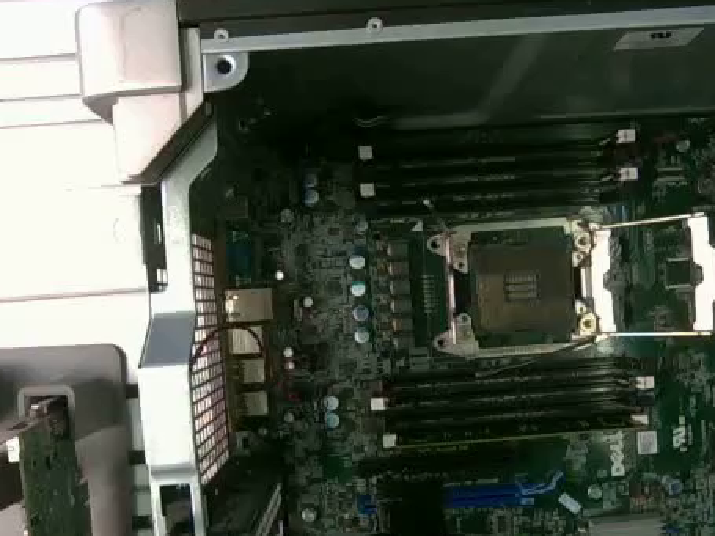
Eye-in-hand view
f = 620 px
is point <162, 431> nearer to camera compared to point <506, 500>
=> yes
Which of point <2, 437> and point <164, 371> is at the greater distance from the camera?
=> point <2, 437>
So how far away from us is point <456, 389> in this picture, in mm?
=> 343 mm
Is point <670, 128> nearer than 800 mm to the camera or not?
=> yes
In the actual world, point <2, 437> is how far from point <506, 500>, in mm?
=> 257 mm
